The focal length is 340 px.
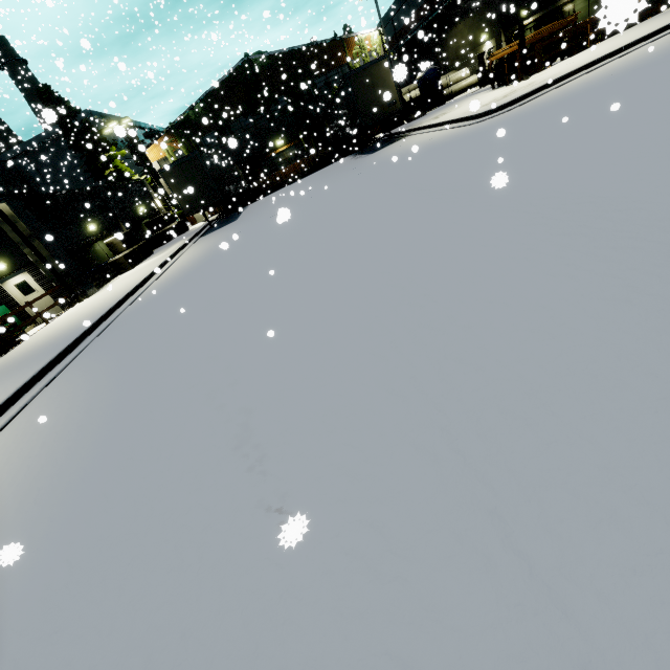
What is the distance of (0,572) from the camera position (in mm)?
3068

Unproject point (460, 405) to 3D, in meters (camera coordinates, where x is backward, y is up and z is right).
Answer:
(-2.49, -0.52, 0.93)

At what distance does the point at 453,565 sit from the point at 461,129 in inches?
640

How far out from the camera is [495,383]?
252cm

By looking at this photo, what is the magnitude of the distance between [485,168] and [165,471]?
835 cm

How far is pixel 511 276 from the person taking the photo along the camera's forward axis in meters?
3.59

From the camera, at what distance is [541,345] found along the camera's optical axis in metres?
2.64

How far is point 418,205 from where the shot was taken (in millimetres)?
7254

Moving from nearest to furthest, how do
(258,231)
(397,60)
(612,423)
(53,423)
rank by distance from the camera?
(612,423), (53,423), (258,231), (397,60)

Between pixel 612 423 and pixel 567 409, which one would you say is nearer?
pixel 612 423

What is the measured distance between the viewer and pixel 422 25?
109ft

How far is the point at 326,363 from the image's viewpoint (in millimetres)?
3668

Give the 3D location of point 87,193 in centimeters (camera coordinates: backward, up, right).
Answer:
(-2088, 884, -1543)

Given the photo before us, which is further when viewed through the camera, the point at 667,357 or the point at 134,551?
the point at 134,551

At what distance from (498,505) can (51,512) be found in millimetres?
4307

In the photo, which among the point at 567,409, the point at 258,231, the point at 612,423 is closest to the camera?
the point at 612,423

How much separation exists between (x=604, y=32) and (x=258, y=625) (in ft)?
86.6

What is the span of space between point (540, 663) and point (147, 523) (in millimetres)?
2840

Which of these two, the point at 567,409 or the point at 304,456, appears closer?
the point at 567,409

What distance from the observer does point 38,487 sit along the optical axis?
13.3 ft

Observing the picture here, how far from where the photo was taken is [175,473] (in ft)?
10.5

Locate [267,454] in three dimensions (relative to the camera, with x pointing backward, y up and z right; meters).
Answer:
(-2.89, -1.03, -0.58)

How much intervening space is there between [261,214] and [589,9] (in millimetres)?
22387
